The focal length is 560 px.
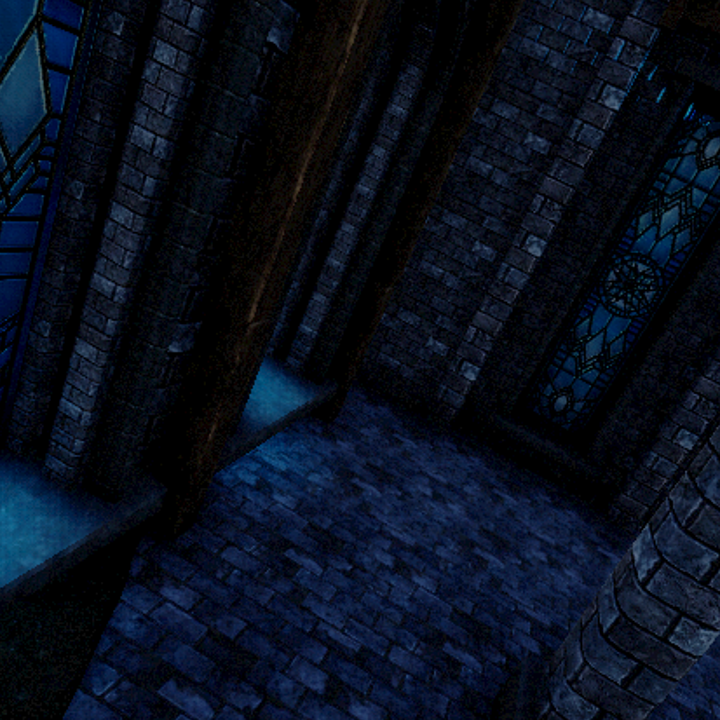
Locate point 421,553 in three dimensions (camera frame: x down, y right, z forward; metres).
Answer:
(1.89, 0.62, 5.34)

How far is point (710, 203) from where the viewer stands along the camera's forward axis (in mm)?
6774

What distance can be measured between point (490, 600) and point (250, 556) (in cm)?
228

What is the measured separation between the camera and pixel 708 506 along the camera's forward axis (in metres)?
2.67

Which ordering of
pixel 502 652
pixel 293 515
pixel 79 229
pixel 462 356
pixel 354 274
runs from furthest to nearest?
pixel 462 356 > pixel 354 274 > pixel 293 515 > pixel 502 652 > pixel 79 229

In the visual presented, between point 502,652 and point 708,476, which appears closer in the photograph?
point 708,476

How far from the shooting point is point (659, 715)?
449 cm

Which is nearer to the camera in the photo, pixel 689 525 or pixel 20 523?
pixel 689 525

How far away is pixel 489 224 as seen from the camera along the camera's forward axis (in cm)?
743

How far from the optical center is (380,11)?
3.24m

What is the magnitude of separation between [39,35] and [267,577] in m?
3.60

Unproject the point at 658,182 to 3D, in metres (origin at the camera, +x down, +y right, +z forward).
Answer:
(-2.33, 3.92, 6.95)

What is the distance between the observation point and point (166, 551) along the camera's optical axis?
4279mm

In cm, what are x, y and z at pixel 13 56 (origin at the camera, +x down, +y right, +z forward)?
(-125, -142, 256)

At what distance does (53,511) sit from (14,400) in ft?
2.26

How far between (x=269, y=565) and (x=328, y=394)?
93.6 inches

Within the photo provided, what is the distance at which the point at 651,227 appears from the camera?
7.08 m

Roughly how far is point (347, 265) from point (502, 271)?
255cm

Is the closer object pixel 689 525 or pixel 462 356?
pixel 689 525

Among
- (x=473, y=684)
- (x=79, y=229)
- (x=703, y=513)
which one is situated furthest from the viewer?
(x=473, y=684)

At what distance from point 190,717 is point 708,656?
5376 millimetres

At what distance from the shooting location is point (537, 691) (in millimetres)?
3522

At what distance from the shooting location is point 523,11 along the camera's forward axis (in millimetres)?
6786
